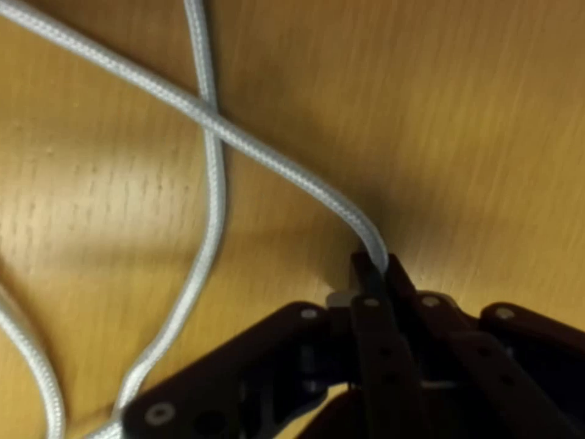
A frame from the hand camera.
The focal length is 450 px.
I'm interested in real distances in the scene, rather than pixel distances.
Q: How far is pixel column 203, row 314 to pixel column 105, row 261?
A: 4.0 cm.
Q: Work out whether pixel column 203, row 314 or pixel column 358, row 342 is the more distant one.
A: Pixel column 203, row 314.
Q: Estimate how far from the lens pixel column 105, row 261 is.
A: 16.1 cm.
